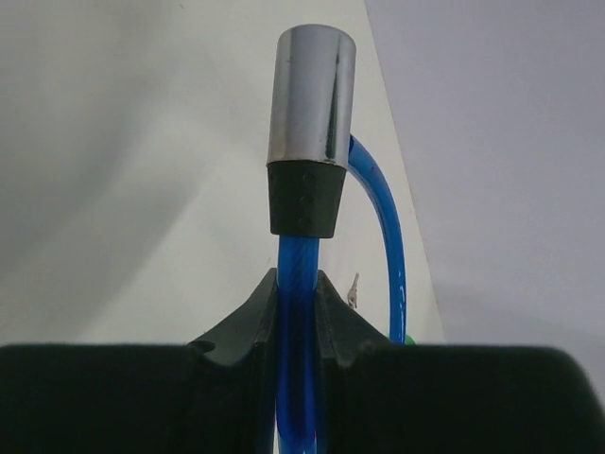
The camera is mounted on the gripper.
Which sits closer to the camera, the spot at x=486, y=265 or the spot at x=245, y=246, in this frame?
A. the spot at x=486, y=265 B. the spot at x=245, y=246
B.
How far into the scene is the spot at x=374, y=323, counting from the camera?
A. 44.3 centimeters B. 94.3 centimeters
A.
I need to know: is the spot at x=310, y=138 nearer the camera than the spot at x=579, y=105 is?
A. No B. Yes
B.
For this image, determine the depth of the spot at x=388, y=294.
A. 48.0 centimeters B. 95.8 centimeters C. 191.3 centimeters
A.
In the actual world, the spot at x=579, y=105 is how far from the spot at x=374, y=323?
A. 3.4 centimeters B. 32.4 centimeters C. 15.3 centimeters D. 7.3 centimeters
B.
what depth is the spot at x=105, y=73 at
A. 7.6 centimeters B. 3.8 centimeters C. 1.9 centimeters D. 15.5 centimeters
D.
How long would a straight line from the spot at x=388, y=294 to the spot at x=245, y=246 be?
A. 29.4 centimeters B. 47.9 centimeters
A.
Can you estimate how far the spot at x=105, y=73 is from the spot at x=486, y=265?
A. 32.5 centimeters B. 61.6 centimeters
B.
